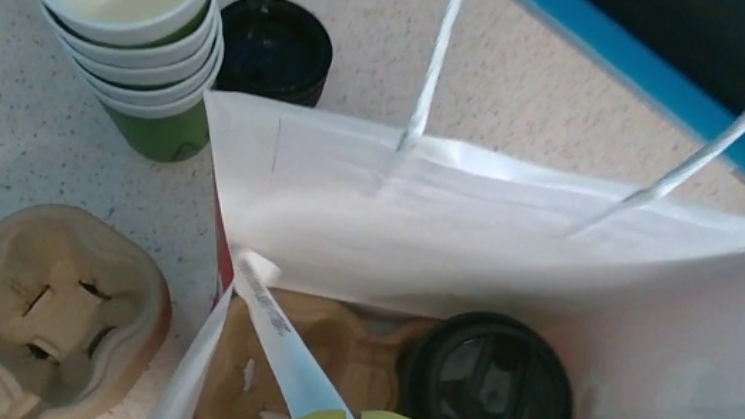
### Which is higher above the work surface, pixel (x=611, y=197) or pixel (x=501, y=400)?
pixel (x=611, y=197)

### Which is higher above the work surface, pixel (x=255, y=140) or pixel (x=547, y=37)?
pixel (x=255, y=140)

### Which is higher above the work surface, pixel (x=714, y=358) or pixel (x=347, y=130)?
pixel (x=347, y=130)

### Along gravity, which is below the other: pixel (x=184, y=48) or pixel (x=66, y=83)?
pixel (x=66, y=83)

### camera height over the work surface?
roughly 15.7 inches

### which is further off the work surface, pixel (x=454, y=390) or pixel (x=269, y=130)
pixel (x=269, y=130)

